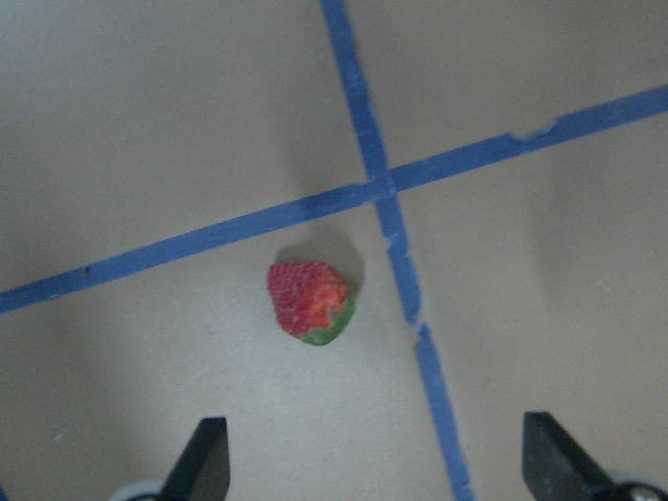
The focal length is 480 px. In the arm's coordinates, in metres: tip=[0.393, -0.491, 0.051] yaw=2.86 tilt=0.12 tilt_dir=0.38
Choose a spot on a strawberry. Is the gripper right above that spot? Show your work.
Strawberry: at (314, 305)
Spot straight below the gripper: (375, 358)
Gap right in the picture ≈ -0.023 m
Gap up in the picture ≈ 0.033 m
Picture right, in the arm's axes = (cos(yaw), sin(yaw)) = (cos(2.86), sin(2.86)) = (-0.961, 0.278)
Picture up, in the arm's axes = (-sin(yaw), cos(yaw)) = (-0.278, -0.961)
Move = gap right × picture right + gap up × picture up = -0.023 × (-0.961, 0.278) + 0.033 × (-0.278, -0.961) = (0.013, -0.038) m
Goal = tip + move = (0.393, -0.491) + (0.013, -0.038) = (0.406, -0.529) m
Length of the move = √(0.013² + (-0.038)²) = 0.040 m
Lined up (within 0.02 m)? 0.040 ≥ 0.02, so no
